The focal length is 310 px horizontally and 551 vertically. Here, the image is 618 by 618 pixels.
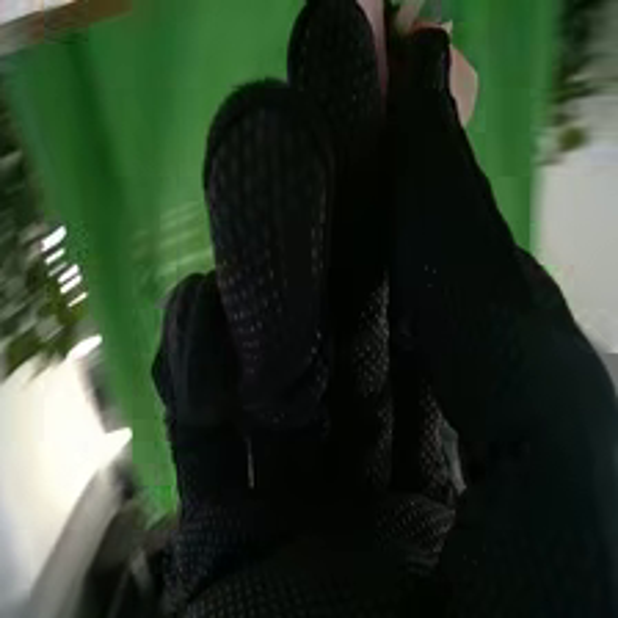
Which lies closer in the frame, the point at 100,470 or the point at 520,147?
the point at 520,147

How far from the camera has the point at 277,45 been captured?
111.8cm

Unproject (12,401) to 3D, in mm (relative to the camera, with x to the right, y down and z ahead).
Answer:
(-2163, 385, 2234)

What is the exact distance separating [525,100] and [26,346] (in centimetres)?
303.0

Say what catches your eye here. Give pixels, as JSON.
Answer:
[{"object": "pale pink flower", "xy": [464, 81]}]

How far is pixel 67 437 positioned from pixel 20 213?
3.816 ft

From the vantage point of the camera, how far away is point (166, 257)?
1.183 m

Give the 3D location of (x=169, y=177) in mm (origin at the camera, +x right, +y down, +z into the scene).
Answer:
(-520, -265, 1134)

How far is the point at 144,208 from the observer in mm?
1138

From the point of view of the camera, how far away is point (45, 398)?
2487mm

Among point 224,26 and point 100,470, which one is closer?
point 224,26

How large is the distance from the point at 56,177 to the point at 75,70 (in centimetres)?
21.6

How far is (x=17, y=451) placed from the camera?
225.2 centimetres

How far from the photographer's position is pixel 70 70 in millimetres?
1026

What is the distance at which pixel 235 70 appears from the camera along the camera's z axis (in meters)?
1.109

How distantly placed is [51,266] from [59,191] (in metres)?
1.425

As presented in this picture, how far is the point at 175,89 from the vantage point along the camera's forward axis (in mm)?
1086
